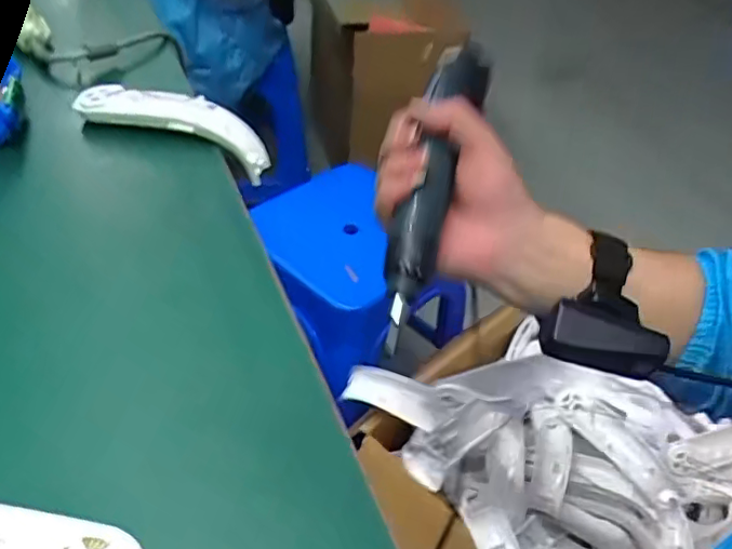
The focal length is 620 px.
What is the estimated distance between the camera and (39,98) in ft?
2.122

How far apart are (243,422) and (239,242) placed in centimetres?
14.9

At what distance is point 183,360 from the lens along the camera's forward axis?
0.420 m

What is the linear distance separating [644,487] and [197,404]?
66.3 centimetres

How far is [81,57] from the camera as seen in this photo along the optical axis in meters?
0.697

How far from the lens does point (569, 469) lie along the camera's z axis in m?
0.829

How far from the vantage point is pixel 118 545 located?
1.005 ft

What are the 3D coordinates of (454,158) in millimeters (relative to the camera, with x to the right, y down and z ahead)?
(57, -75, 401)

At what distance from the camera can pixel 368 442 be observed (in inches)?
29.76

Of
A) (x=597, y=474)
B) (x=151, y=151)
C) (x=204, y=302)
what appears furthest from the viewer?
(x=597, y=474)

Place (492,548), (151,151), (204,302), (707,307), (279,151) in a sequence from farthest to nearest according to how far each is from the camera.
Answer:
(279,151), (492,548), (151,151), (204,302), (707,307)

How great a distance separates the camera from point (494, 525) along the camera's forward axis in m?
0.700

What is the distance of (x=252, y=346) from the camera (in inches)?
16.76

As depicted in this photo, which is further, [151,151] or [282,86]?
[282,86]

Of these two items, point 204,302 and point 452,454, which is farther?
point 452,454

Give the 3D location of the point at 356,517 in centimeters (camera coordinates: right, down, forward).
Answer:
(-0.6, 15.4, 39.2)

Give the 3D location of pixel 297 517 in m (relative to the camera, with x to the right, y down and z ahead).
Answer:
(-0.043, 0.154, 0.394)

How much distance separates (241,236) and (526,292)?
0.742ft

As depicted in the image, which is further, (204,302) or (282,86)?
(282,86)

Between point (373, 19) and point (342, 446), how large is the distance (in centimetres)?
144.1

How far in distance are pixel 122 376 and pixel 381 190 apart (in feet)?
0.711

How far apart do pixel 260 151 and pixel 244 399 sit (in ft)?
1.072

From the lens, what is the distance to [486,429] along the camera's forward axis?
2.233 ft
